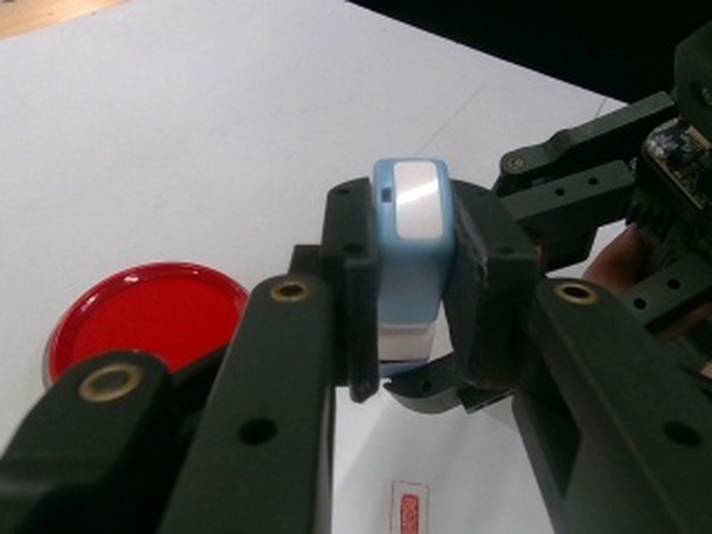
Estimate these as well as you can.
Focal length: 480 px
If I'm looking through this camera, how far away is the spot at pixel 221,243?
24.5 cm

is the small blue-and-white block at 412,219 nearer to camera compared to the spot at pixel 248,183
Yes

How big is the depth gap between the spot at pixel 285,219 and the spot at pixel 635,443?
21.4 cm

Say how far the small blue-and-white block at 412,219 is from the spot at pixel 635,443.
5.9 cm

